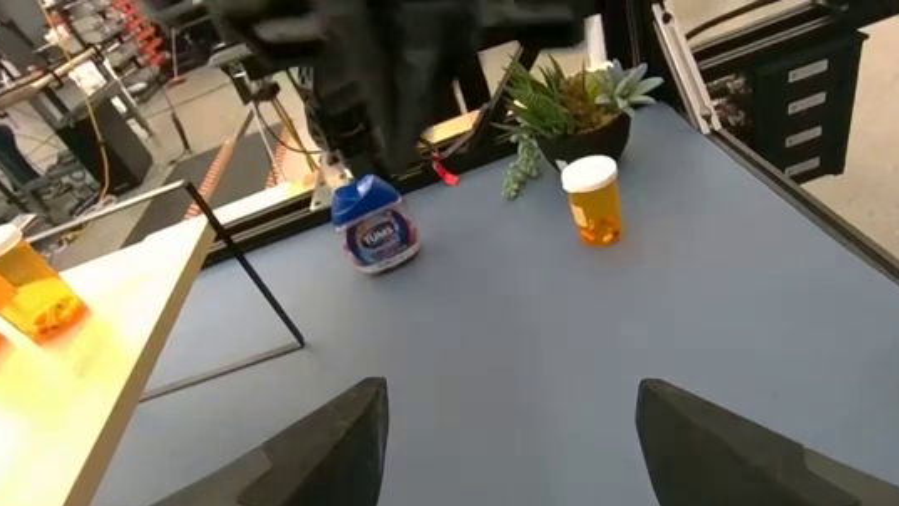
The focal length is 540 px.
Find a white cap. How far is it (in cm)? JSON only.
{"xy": [588, 173], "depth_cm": 44.9}
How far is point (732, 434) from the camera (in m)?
0.078
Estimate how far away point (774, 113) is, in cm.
66.3
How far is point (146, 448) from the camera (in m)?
0.469
